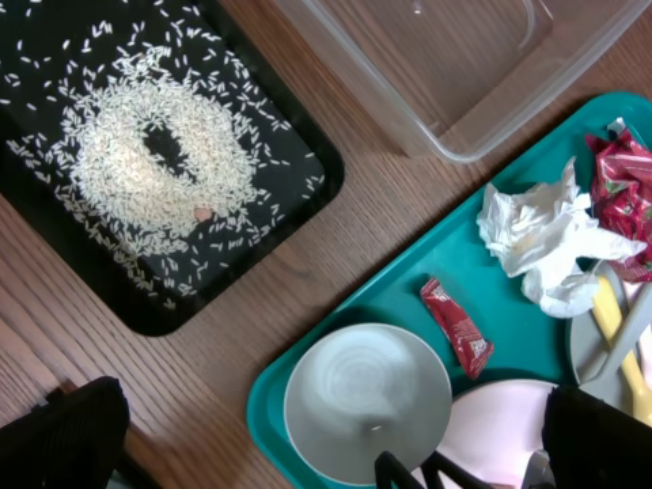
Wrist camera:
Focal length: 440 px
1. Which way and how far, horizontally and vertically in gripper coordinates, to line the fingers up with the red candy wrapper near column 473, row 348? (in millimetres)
108 mm right / 154 mm down
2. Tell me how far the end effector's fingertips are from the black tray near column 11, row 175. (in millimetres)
328 mm
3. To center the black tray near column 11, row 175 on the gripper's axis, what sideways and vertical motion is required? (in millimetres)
232 mm left / 21 mm down
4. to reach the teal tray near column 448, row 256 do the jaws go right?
yes
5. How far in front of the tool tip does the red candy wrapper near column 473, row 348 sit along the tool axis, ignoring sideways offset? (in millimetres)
207 mm
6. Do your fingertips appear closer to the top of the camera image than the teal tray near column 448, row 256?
no
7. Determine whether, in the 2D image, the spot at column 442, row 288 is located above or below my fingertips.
above
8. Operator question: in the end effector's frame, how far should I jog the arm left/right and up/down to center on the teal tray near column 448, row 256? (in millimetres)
90 mm right / 92 mm down
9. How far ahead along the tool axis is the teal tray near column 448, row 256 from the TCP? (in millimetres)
245 mm
